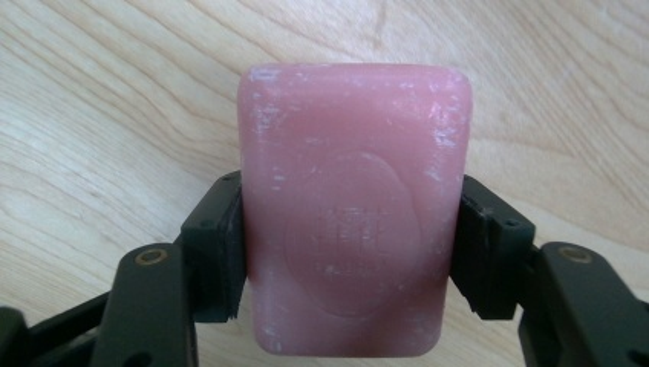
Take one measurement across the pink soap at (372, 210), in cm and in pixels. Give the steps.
Real size ≈ 4.6 cm
Endpoints: (244, 210), (456, 210)
Apparent size = 456 - 244 = 212 px
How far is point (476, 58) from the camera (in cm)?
11.1
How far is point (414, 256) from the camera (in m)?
0.072
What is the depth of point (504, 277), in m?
0.070
